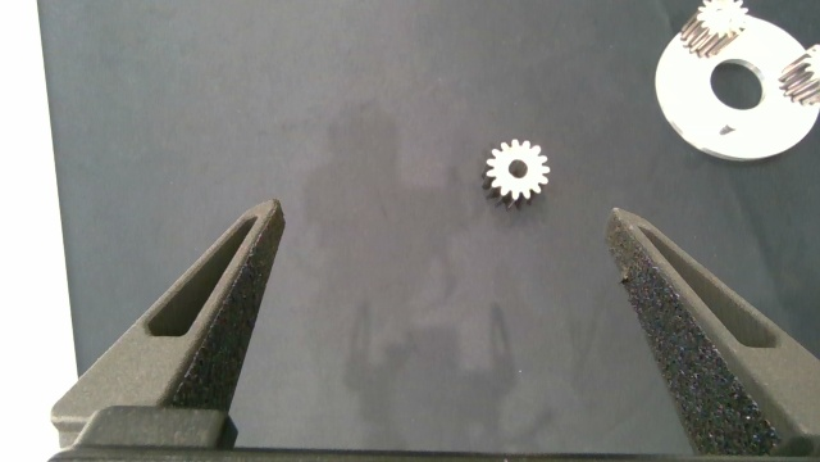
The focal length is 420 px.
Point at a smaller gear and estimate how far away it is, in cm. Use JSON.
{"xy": [516, 172], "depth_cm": 34.9}
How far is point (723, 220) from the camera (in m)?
0.36
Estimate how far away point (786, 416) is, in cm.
6.5
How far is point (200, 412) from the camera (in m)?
0.06
